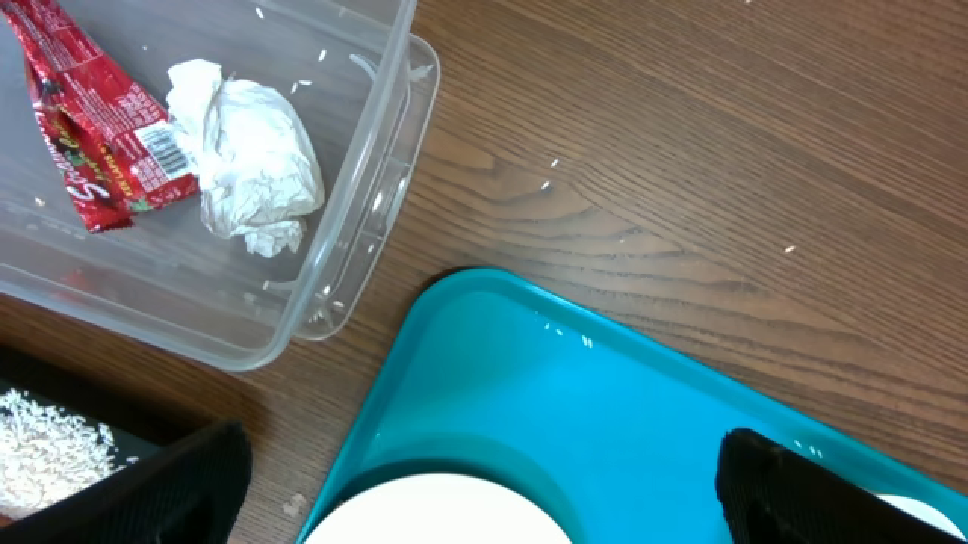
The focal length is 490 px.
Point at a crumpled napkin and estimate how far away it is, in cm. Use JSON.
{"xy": [248, 151], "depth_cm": 25.2}
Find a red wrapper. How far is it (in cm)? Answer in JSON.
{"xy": [91, 129], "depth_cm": 25.3}
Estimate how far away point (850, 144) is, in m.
0.315
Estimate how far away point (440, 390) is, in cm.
30.4
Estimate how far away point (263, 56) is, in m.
0.287
